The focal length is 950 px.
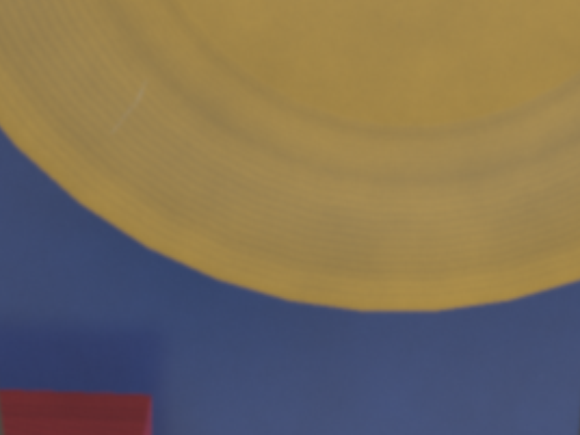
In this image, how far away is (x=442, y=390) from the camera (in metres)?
0.259

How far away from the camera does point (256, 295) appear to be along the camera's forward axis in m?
0.243

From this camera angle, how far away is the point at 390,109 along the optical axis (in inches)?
8.31

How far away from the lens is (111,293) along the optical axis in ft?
0.794

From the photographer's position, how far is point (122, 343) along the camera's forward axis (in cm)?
25.0

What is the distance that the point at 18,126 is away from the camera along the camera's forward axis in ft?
0.658

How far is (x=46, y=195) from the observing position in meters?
0.228
